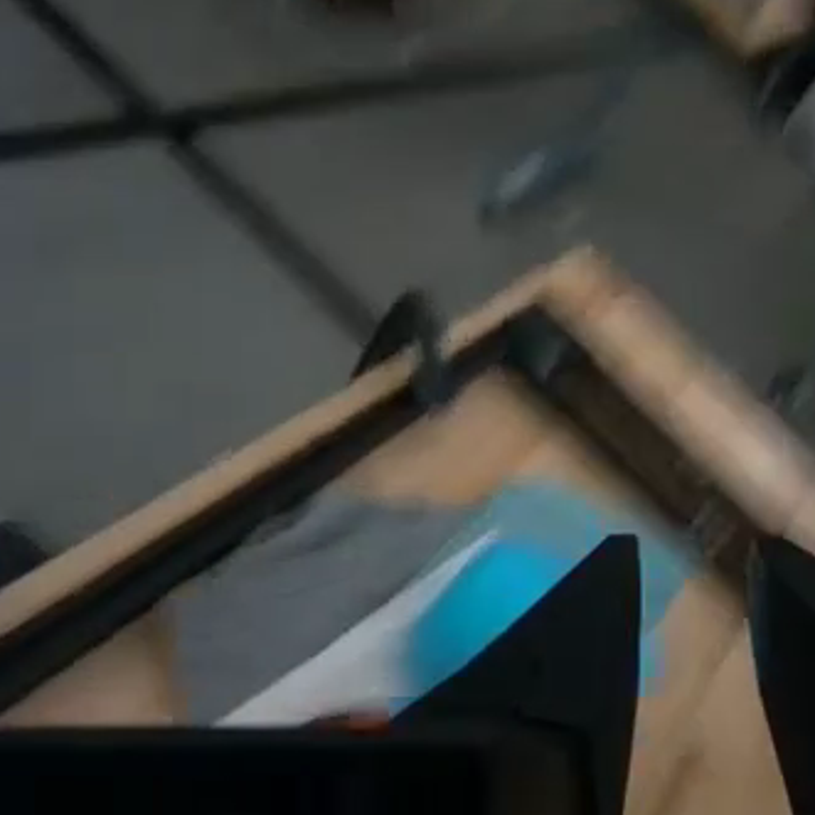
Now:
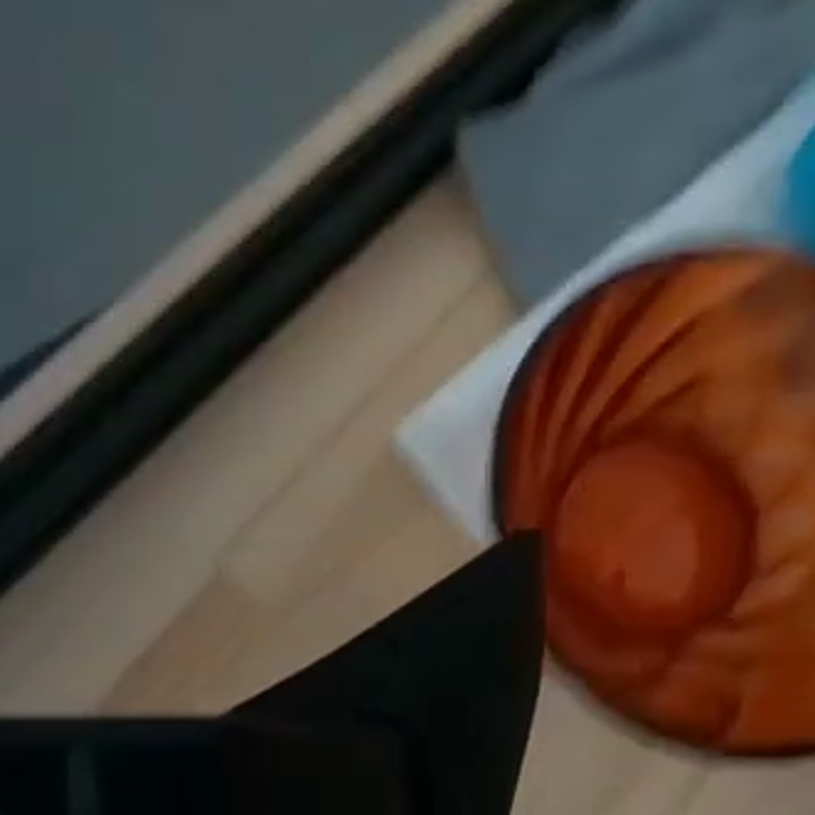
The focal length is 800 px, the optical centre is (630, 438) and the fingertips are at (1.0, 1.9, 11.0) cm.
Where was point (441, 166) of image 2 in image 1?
[137, 615]
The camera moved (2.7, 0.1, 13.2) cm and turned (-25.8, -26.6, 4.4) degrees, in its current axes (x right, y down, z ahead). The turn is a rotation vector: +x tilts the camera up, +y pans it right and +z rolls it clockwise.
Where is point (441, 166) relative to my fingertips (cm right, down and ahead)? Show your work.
Same point in image 1: (137, 615)
Lens distortion: small
Without the rotation = (137, 615) rotated by (25.8, 26.6, -4.4) degrees = (563, 262)
Parallax in x = 563 - 441 = 122 px
Pixels from centre = 563 - 630 = -67 px
Depth = (focal length · move right - pixels from centre · move ahead) / parallax = (800 · 2.7 - (-67) · 13.2) / 122 = (2160 - (-884.4)) / 122 = 3044.4 / 122 = 25.0 cm
Right of the camera = (x - centre x) · depth / focal length = (441 - 630) · 25.0 / 800 = -5.9 cm
Down from the camera = (y - centre y) · depth / focal length = (166 - 438) · 25.0 / 800 = -8.5 cm
From the fingertips = (right, down, depth) - fingertips = (-5.9, -8.5, 25.0) - (1.0, 1.9, 11.0) = (-6.9, -10.4, 14.0) cm
Would closing now pinch that exact spot? no
